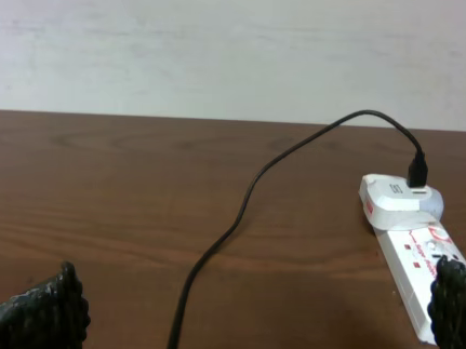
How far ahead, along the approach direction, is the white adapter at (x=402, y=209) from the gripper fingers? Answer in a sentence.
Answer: The white adapter at (x=402, y=209) lies ahead of the gripper tips, along the gripper axis, by 20.8 cm.
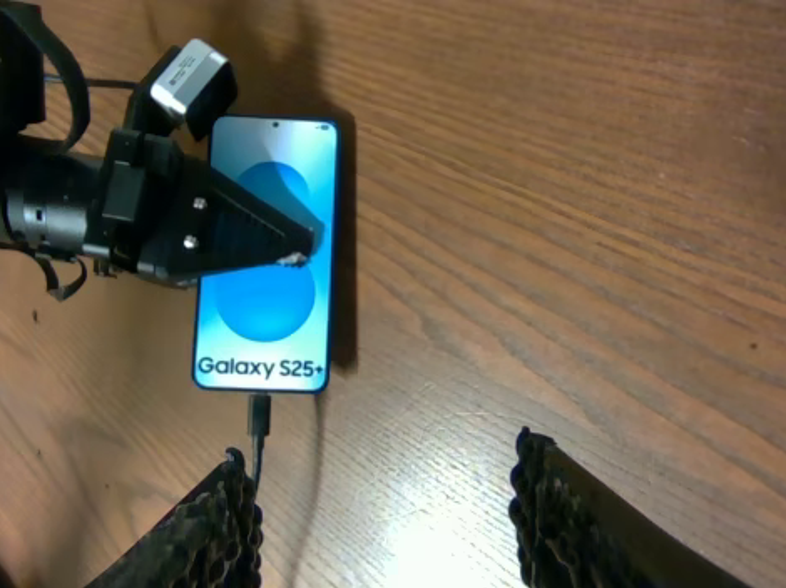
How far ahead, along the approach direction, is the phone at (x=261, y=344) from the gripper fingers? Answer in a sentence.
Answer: The phone at (x=261, y=344) lies ahead of the gripper tips, along the gripper axis, by 18.9 cm.
